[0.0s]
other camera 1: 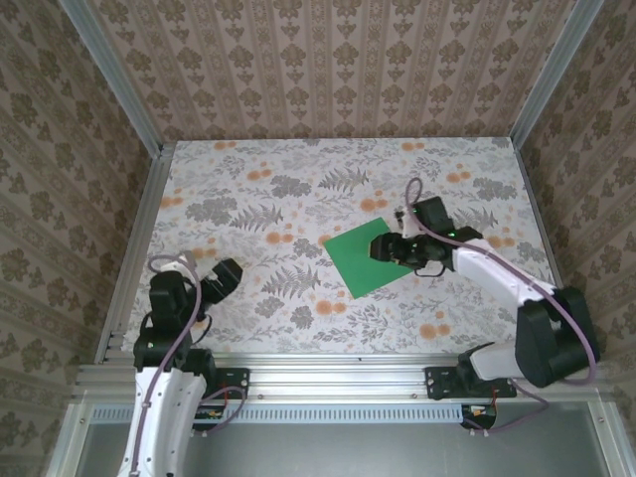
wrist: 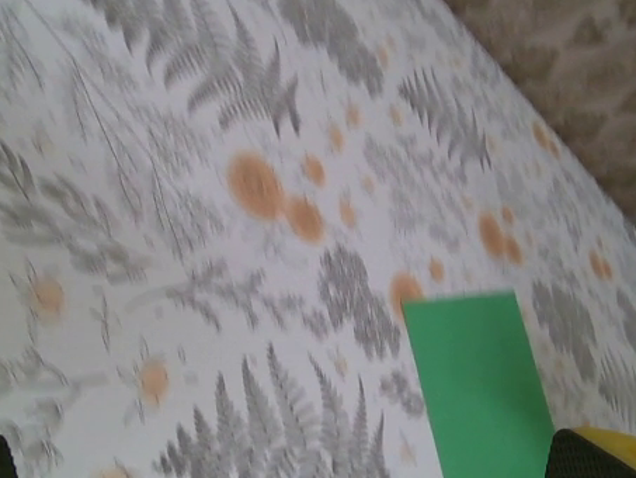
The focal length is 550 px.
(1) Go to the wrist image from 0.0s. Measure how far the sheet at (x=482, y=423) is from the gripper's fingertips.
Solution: 14.3 inches away.
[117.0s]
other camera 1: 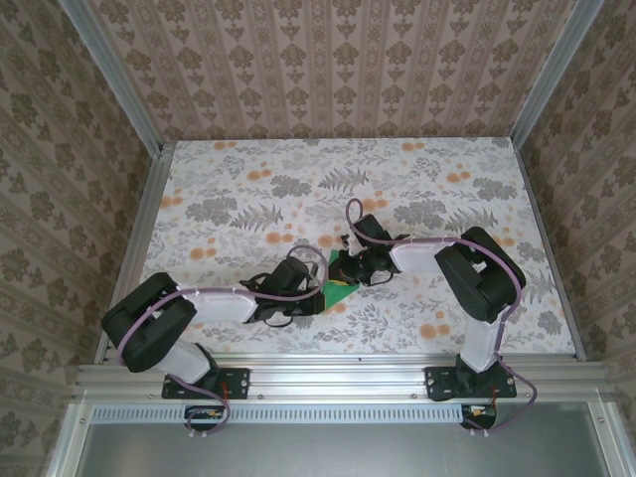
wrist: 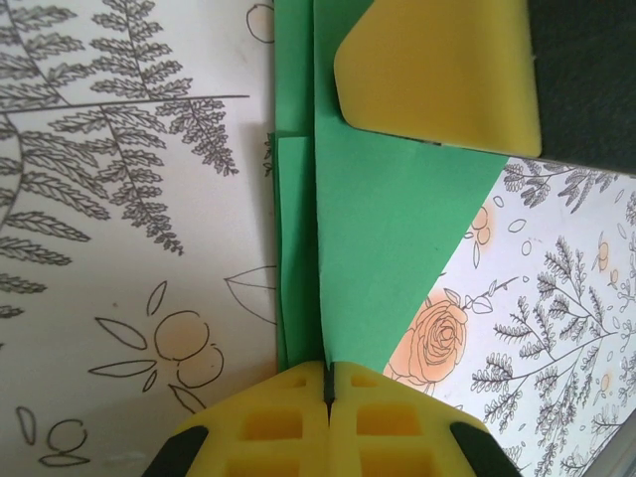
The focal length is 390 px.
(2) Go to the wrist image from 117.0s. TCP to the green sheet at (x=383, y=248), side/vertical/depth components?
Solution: 0.6 inches to the right, 1.0 inches up and 0.9 inches forward to get there.
